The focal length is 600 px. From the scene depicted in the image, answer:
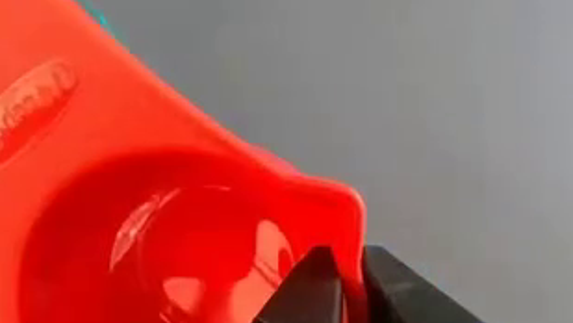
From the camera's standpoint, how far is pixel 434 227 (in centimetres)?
25.9

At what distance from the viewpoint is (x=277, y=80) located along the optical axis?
10.88 inches

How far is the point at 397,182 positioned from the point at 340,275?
0.178m

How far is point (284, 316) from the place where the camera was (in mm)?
77

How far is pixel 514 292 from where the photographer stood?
25.3cm

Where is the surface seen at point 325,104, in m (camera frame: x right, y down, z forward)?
(0.018, -0.025, 0.276)

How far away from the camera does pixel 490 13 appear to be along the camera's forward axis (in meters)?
0.329

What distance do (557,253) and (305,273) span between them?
0.696 ft

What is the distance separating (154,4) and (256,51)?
0.051 m

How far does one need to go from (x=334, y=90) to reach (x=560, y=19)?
6.01 inches

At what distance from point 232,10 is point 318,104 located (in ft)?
0.204

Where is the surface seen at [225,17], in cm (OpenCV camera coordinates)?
(-2.8, -6.7, 28.6)

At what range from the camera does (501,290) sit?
0.252 meters

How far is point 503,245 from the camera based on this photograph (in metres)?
0.263

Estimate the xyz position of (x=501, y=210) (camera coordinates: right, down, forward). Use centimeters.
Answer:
(9.7, 2.2, 27.1)

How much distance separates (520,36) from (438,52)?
55mm

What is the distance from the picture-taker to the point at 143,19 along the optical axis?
0.903 ft

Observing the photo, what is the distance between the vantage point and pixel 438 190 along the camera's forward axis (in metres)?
0.268
